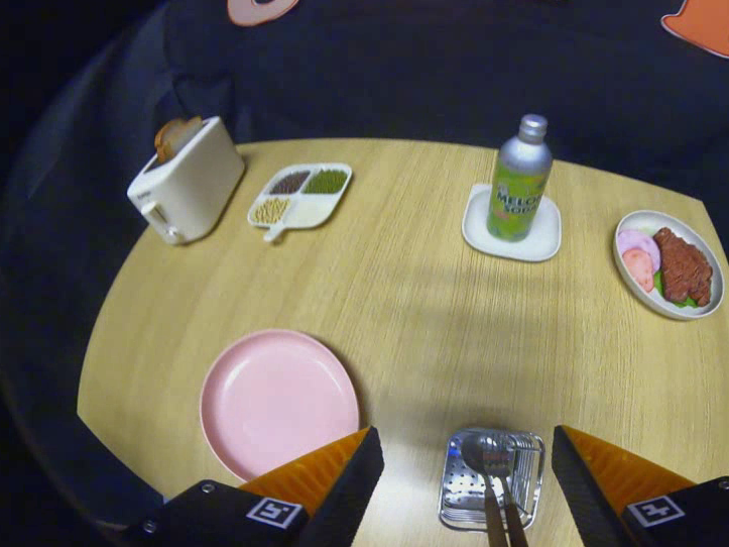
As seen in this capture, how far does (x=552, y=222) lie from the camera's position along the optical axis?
403 mm

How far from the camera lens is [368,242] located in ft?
1.48

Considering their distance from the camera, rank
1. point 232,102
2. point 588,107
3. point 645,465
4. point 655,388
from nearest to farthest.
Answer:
point 645,465
point 655,388
point 588,107
point 232,102

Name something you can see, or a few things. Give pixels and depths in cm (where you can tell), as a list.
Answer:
- white toaster [187, 182]
- green bottle [517, 180]: 30.5 cm
- wire cutlery holder [464, 486]
- fork [513, 518]
- pink plate [279, 402]: 33.8 cm
- wooden table [420, 311]: 37.4 cm

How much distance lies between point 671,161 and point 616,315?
0.45 m

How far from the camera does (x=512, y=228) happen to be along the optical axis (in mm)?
377

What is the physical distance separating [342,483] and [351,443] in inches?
1.27

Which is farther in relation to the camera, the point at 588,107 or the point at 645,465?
the point at 588,107

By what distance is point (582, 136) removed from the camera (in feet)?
1.58

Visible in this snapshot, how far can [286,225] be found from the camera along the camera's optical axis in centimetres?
48.1

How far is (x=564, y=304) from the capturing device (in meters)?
0.34

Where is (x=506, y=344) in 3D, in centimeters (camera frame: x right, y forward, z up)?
(15.2, 32.6, -8.9)

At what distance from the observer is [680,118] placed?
1.075 ft

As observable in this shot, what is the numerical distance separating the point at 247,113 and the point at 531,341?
0.89 m

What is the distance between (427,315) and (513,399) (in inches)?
5.71

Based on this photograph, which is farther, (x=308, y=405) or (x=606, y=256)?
(x=606, y=256)

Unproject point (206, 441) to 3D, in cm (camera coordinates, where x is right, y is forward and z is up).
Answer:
(-21.7, 32.4, -21.7)

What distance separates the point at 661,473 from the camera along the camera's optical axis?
53mm
